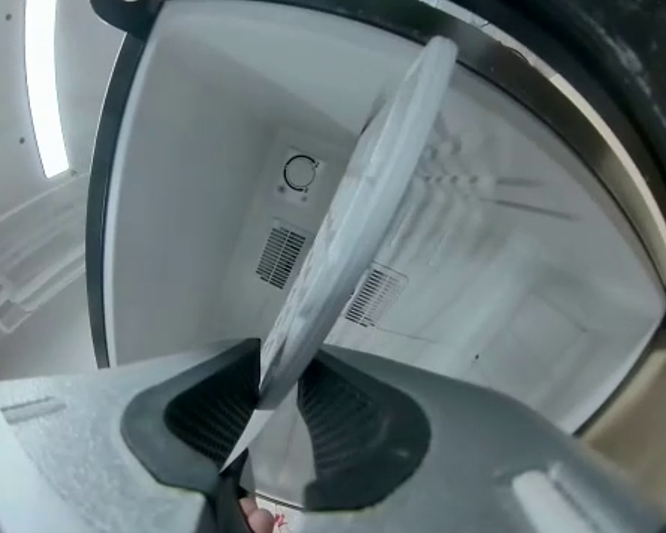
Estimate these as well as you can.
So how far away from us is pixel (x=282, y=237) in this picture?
30.4 cm
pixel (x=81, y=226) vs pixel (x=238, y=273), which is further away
pixel (x=81, y=226)
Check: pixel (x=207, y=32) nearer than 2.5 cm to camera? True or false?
false
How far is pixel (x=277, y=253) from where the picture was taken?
31.4 cm
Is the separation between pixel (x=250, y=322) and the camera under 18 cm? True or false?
false
